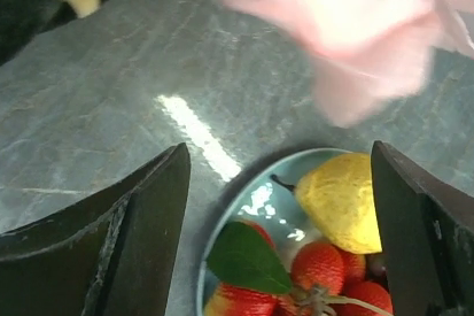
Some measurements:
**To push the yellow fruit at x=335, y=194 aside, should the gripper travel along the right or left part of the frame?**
Right.

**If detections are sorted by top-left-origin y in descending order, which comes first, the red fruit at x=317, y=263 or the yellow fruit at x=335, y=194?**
The red fruit.

